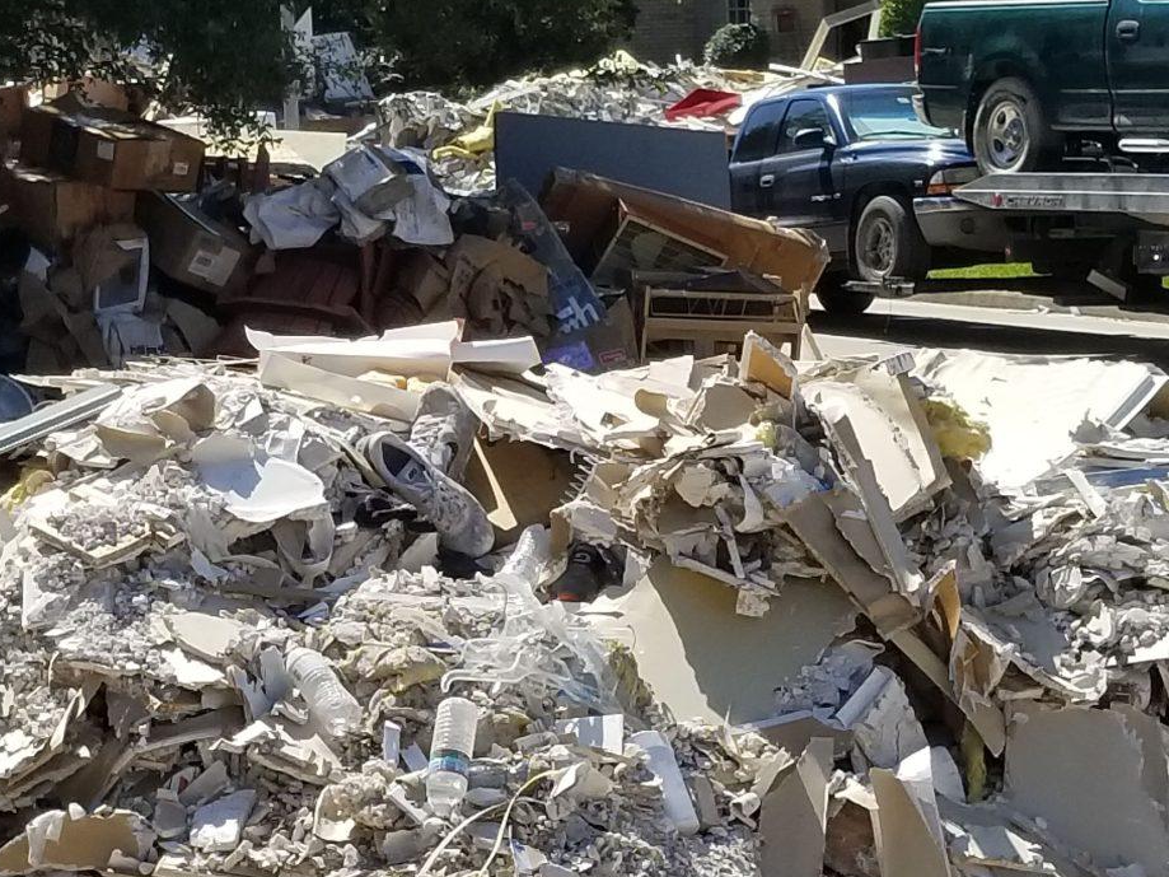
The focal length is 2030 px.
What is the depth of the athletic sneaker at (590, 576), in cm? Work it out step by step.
Opposite edges: (549, 584), (620, 584)
Physical size across the line of sight ≈ 22.5 cm
Size in pixels = 620 − 549 = 71 px
Distance from the camera = focal length × physical size ÷ size in pixels = 2030 × 22.5 ÷ 71 = 643.3 cm
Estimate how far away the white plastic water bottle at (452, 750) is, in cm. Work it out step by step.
Opposite edges: (459, 697), (442, 817)
Physical size across the line of sight ≈ 29.1 cm
Size in pixels = √((459 − 442)² + (817 − 697)²) = 121 px
Distance from the camera = focal length × physical size ÷ size in pixels = 2030 × 29.1 ÷ 121 = 488.2 cm
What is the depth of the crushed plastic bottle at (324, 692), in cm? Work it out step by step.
Opposite edges: (291, 649), (351, 732)
Physical size across the line of sight ≈ 26.3 cm
Size in pixels = √((351 − 291)² + (732 − 649)²) = 102 px
Distance from the camera = focal length × physical size ÷ size in pixels = 2030 × 26.3 ÷ 102 = 523.4 cm
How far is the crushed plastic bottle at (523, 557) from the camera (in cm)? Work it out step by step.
Opposite edges: (540, 523), (516, 582)
Physical size across the line of sight ≈ 19.9 cm
Size in pixels = √((540 − 516)² + (582 − 523)²) = 64 px
Distance from the camera = focal length × physical size ÷ size in pixels = 2030 × 19.9 ÷ 64 = 631.2 cm
